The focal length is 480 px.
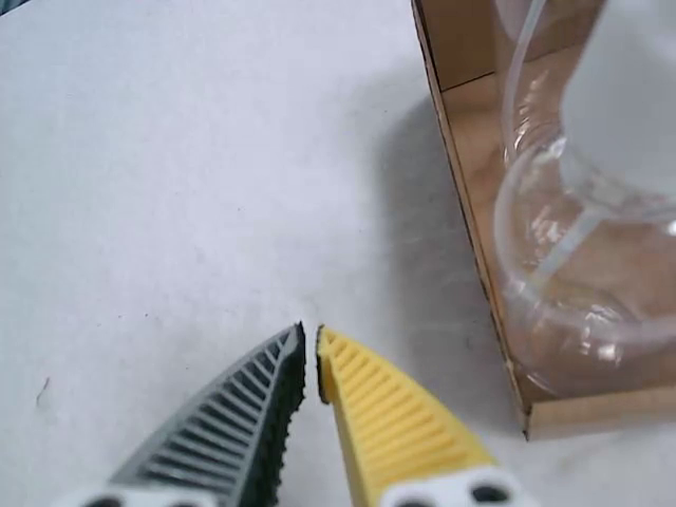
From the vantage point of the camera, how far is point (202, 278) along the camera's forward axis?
0.218m

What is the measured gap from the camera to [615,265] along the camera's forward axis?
0.532 ft

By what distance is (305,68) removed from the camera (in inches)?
9.96

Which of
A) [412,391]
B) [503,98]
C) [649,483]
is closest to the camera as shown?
[412,391]

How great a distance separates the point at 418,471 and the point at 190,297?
6.12 inches

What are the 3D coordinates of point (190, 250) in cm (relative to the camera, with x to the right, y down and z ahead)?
(-7.1, -0.2, 22.6)

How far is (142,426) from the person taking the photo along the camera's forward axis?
197 mm

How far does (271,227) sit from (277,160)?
3.7cm

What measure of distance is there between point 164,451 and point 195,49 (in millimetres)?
264

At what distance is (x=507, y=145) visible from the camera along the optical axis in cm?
19.5

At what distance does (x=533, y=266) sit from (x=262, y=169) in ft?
0.434

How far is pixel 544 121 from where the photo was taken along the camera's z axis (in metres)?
0.194

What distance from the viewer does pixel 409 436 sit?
0.303 feet

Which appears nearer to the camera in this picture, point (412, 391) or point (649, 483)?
point (412, 391)

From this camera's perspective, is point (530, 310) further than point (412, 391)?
Yes

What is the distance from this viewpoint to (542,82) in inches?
7.88

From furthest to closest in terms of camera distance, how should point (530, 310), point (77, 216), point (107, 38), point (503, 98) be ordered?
point (107, 38) → point (77, 216) → point (503, 98) → point (530, 310)

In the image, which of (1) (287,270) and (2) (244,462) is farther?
(1) (287,270)

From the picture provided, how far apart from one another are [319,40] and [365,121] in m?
0.066

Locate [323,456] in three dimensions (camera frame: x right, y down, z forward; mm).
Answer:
(-6, 71, 169)

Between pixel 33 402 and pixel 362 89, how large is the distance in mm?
213

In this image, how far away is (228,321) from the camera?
20.4cm

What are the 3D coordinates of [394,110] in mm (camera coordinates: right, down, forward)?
(26, -67, 223)
